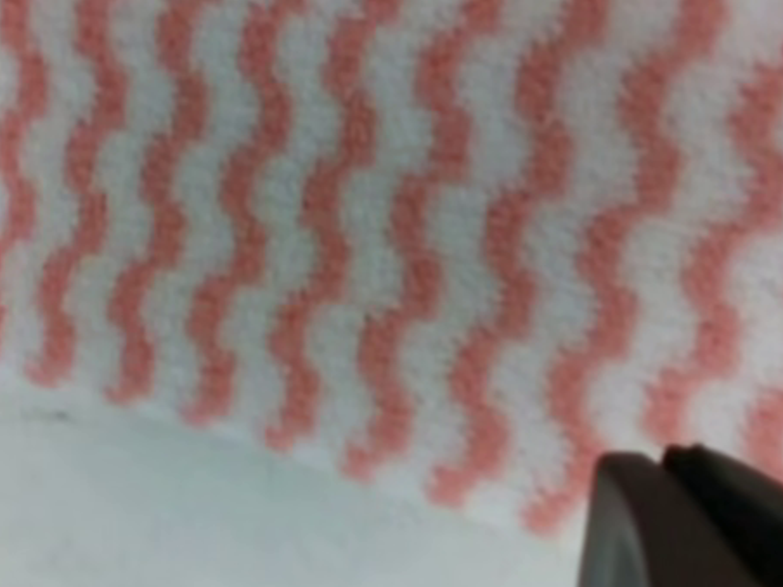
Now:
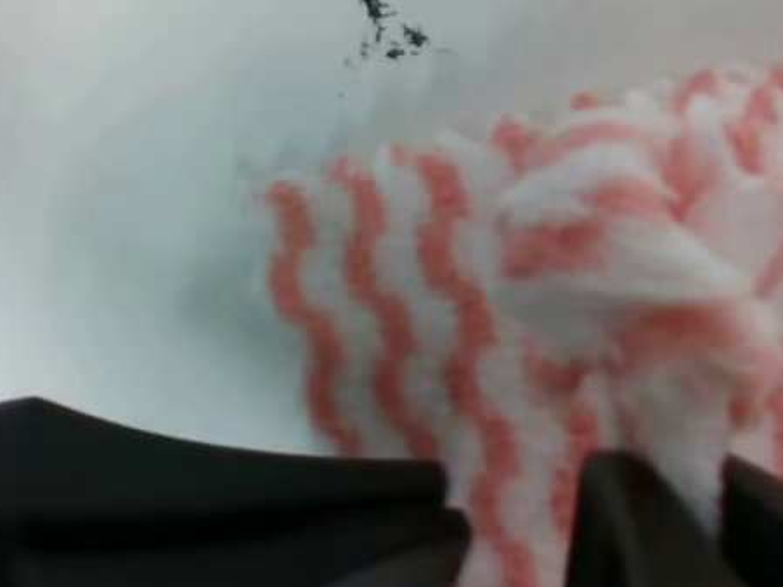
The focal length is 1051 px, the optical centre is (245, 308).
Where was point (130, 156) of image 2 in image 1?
out of view
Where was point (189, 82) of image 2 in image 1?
out of view
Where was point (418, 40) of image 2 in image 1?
out of view
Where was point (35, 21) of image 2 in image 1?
out of view
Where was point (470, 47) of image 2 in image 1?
out of view
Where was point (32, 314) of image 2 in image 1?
out of view
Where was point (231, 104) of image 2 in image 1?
out of view
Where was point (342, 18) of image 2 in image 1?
out of view
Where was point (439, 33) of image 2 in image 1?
out of view
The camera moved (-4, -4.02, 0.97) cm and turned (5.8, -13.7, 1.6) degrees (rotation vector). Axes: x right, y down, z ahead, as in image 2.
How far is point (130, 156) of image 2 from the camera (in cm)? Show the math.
In image 1: out of view, so can't triangulate
Depth by eye ~ 21.9 cm
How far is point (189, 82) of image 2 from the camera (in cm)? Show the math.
In image 1: out of view, so can't triangulate
Depth by eye ~ 20.9 cm
